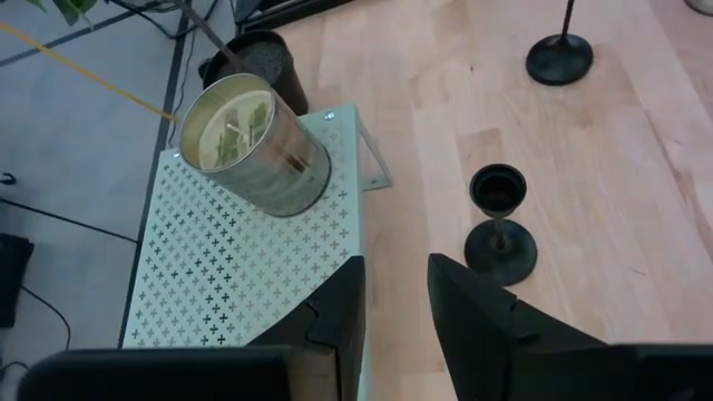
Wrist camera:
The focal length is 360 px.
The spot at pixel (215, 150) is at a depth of 24.7 centimetres.
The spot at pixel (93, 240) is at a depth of 183.2 centimetres.
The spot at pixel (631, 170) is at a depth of 35.2 centimetres.
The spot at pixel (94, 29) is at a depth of 259.9 centimetres.
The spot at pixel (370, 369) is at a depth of 36.5 centimetres.
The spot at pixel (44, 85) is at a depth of 253.3 centimetres.
